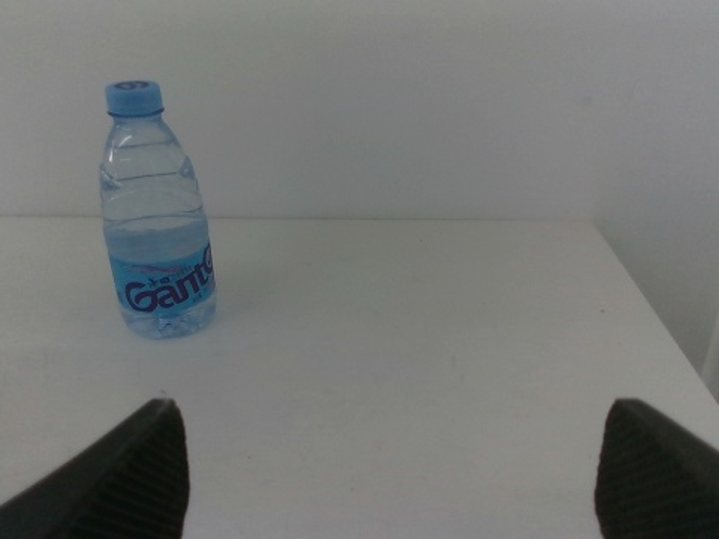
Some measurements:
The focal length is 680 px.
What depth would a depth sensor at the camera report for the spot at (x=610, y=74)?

581 mm

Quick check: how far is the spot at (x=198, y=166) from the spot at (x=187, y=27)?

122 mm

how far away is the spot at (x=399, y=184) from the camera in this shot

631 mm

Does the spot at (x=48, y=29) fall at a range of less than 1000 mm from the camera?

yes

